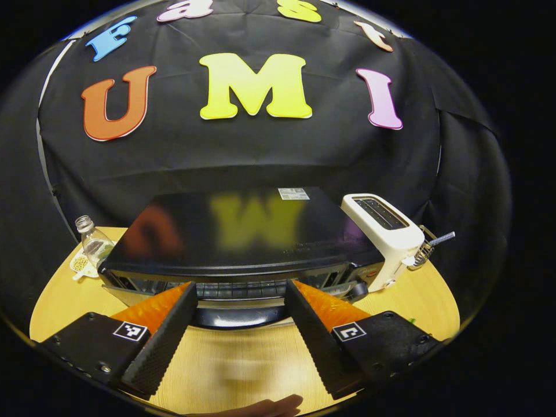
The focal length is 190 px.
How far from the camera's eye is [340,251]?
18.0 centimetres

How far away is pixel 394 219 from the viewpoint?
0.310 m

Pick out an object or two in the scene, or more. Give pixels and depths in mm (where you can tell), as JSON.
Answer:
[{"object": "black electric oven", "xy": [241, 243], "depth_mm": 182}, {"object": "white toaster", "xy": [386, 231], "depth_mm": 271}, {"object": "wooden table", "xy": [62, 295]}]

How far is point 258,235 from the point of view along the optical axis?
19.6 centimetres

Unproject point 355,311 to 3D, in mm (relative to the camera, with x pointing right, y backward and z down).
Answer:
(52, -91, 70)

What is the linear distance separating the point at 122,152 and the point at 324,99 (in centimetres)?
65.7

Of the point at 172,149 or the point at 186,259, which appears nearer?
the point at 186,259

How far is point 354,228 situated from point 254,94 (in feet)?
1.561

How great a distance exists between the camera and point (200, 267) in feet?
0.477

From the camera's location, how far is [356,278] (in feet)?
0.574

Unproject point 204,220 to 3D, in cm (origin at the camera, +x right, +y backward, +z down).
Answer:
(-8.9, -21.3, 1.7)

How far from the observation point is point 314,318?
0.087 meters

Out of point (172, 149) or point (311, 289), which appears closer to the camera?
point (311, 289)

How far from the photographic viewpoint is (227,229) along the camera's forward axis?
20.0 centimetres

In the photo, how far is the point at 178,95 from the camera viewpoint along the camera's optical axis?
0.377 m

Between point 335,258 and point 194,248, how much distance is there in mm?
139

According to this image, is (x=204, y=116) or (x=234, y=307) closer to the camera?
(x=234, y=307)

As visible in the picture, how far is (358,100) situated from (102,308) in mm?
953
